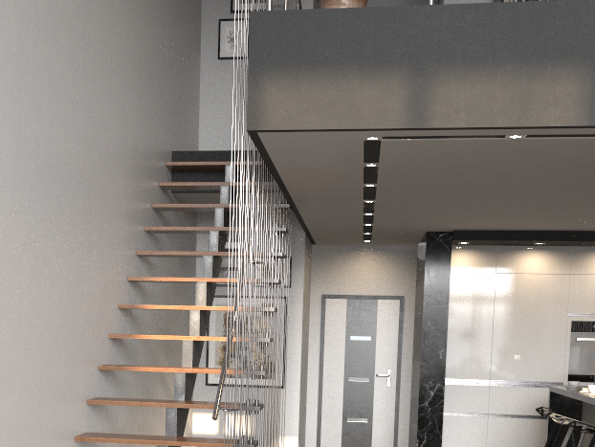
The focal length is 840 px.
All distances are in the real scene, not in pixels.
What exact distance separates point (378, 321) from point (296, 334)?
4.87 feet

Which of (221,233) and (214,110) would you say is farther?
(214,110)

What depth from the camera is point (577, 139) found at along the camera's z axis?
15.6 ft

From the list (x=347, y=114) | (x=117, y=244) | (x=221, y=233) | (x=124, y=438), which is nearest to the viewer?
(x=347, y=114)

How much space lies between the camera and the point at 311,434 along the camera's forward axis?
396 inches

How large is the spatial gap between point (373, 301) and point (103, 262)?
4888 millimetres

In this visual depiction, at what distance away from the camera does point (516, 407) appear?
29.2 ft

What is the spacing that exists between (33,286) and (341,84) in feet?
6.47

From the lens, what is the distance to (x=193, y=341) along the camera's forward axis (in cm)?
595

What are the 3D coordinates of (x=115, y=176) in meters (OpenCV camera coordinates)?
(-1.33, -0.34, 6.24)

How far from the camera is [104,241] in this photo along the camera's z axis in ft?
19.5

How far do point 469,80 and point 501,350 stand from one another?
16.5ft

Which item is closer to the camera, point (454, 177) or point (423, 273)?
point (454, 177)

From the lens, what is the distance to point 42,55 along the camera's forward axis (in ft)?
16.0

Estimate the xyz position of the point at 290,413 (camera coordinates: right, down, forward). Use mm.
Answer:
(-62, 2021, 8930)

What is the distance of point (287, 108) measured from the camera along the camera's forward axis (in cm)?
460

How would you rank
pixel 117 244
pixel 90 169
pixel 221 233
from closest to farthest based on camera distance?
pixel 90 169 → pixel 117 244 → pixel 221 233

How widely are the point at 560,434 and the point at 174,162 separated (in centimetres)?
418

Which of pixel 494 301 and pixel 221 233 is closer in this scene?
pixel 221 233

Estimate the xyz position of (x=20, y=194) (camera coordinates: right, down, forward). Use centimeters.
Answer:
(-147, -16, 449)

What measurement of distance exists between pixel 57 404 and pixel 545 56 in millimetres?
3269

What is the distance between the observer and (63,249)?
5108 mm

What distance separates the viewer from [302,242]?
30.0 feet
